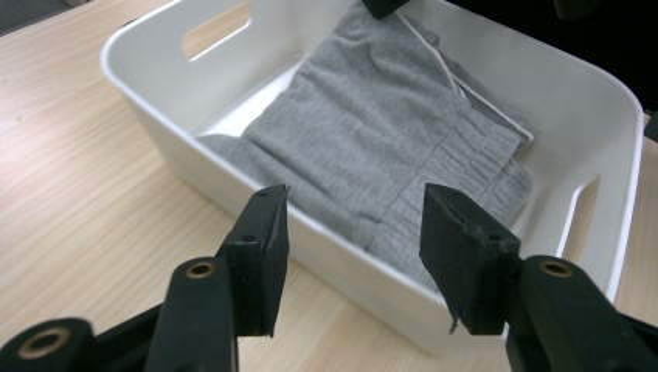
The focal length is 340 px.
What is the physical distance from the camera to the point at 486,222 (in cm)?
7.9

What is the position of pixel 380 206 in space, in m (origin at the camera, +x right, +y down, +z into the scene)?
(0.038, 0.015, 0.246)

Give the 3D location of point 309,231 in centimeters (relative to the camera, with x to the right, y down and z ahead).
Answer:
(-0.9, 2.1, 16.0)

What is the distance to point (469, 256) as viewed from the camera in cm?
7.6

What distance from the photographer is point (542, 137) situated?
0.26 meters

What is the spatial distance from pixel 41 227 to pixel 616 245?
331mm

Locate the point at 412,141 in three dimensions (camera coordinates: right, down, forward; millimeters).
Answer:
(65, -35, 264)

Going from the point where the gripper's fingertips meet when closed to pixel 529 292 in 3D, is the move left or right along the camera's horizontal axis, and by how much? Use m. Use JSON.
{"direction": "right", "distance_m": 0.029}

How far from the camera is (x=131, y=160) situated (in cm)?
25.9

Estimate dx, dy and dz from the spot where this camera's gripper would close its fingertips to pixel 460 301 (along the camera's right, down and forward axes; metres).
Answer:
(0.022, 0.020, -0.033)

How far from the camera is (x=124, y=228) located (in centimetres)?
22.9

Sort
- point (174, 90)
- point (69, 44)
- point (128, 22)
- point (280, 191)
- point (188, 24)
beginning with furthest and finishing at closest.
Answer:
point (128, 22)
point (69, 44)
point (174, 90)
point (188, 24)
point (280, 191)

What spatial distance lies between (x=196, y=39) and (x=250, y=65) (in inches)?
3.85

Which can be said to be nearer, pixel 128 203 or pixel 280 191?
pixel 280 191

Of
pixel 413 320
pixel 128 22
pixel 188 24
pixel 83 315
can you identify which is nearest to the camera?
pixel 413 320

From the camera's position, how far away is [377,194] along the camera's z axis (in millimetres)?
252

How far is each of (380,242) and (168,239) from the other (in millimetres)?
144

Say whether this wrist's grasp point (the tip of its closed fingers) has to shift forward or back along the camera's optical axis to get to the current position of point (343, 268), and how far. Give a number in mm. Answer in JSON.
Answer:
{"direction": "forward", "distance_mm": 60}

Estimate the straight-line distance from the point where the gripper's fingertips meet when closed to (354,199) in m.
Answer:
0.14

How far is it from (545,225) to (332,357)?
0.17m

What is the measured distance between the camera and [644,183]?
29.9 centimetres

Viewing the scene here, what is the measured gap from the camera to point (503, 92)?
25.8cm

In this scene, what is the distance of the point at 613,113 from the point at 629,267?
123 mm

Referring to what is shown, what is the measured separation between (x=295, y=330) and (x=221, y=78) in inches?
8.06

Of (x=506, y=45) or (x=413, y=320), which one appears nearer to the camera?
(x=413, y=320)

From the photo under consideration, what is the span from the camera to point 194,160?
19.7cm
